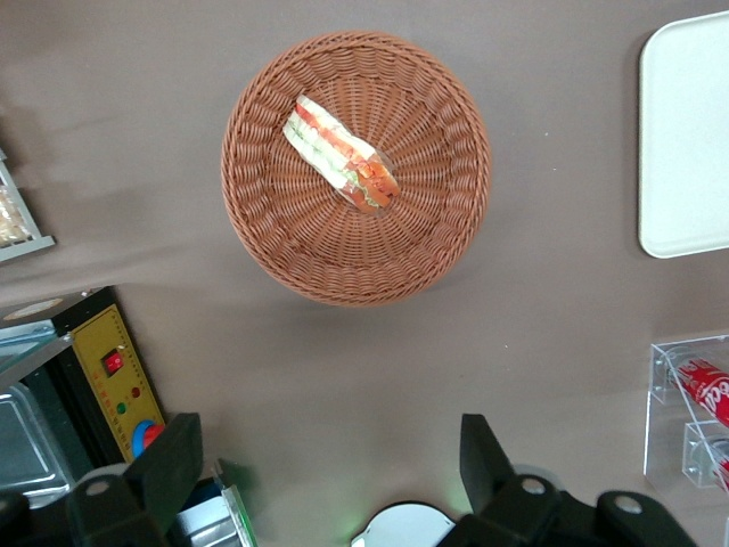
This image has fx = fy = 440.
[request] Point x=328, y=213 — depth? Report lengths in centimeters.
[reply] about 53.9 cm
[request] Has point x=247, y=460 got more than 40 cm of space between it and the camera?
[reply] yes
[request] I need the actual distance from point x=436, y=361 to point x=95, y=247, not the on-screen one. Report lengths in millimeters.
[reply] about 475 mm
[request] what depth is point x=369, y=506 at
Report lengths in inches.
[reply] about 27.1 in
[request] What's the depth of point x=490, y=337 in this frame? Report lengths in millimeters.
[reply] about 598 mm
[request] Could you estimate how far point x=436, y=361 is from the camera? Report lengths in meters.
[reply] about 0.610 m
